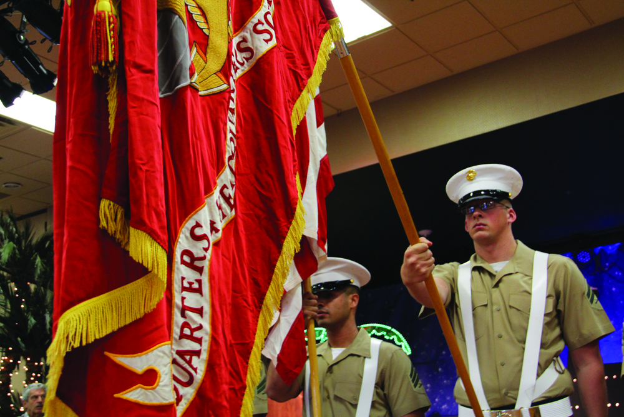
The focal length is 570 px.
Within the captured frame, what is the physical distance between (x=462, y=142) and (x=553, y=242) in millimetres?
2826

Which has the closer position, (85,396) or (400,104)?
(85,396)

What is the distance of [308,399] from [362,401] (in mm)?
361

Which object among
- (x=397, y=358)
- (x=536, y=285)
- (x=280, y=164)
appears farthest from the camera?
(x=397, y=358)

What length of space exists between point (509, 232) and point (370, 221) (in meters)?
4.38

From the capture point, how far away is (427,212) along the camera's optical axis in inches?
252

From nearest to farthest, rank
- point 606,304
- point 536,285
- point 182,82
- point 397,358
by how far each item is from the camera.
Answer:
point 182,82
point 536,285
point 397,358
point 606,304

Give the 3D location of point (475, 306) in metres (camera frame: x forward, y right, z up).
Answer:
(2.09, 0.60, -0.36)

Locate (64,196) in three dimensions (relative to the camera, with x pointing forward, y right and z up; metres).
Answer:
(1.03, -0.45, 0.02)

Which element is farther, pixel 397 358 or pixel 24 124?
pixel 24 124

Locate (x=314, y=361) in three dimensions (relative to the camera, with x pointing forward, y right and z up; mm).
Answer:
(1655, 6, -444)

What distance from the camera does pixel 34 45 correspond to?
13.9 feet

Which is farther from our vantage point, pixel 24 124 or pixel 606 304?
pixel 606 304

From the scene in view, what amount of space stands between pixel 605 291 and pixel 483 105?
3159mm

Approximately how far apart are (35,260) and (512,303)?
4.46 metres

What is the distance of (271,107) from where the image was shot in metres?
1.51

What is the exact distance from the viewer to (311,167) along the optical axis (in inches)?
71.3

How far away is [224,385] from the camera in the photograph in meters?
1.10

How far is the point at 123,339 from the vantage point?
93 cm

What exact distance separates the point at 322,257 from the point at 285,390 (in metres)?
0.62

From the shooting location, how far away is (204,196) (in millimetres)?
1153

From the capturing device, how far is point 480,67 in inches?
198

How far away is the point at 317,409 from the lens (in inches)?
65.7
